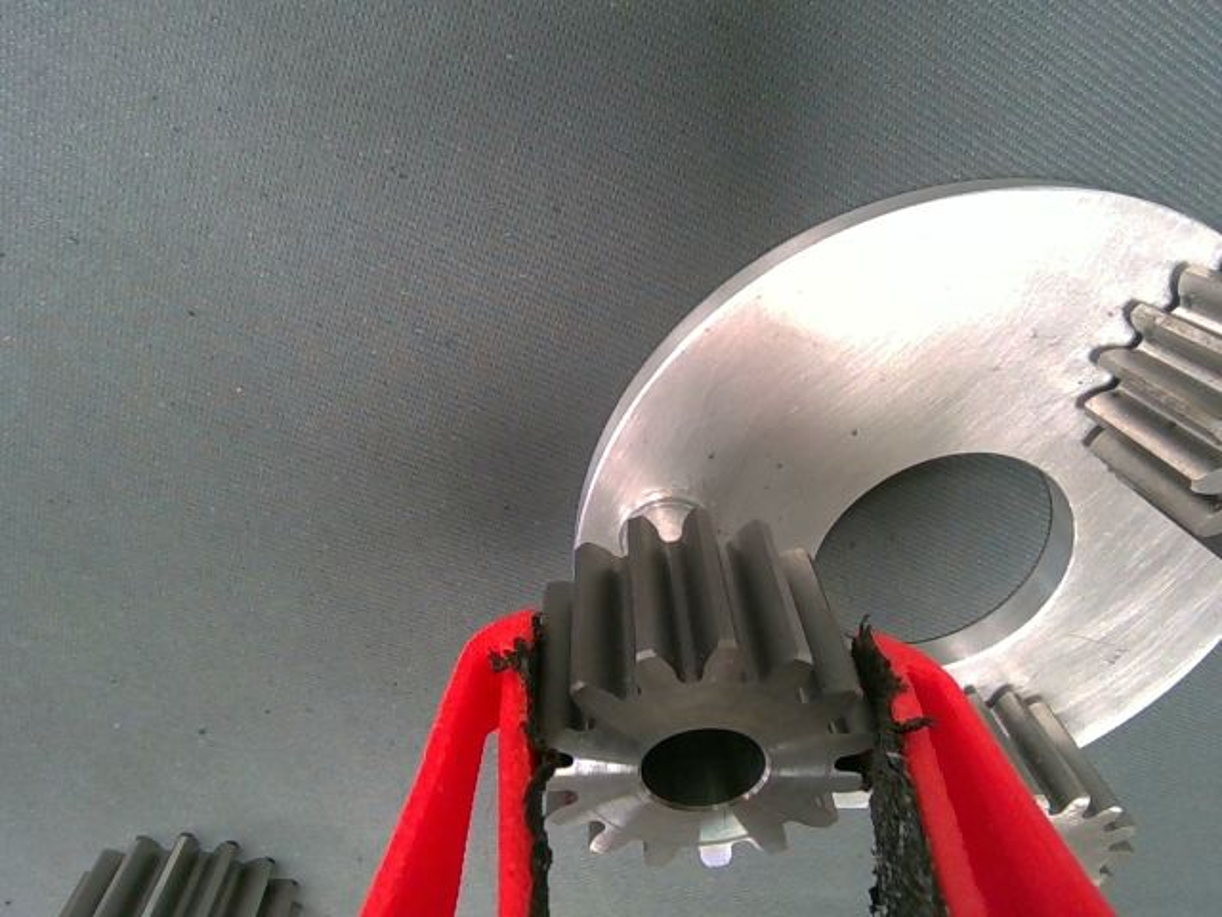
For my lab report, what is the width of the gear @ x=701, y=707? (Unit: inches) approx. 1.4 in
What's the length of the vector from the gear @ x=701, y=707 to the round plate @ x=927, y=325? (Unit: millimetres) approx. 71 mm
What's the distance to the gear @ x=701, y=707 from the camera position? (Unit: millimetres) approx. 80 mm
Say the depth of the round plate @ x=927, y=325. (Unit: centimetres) approx. 11.6 cm
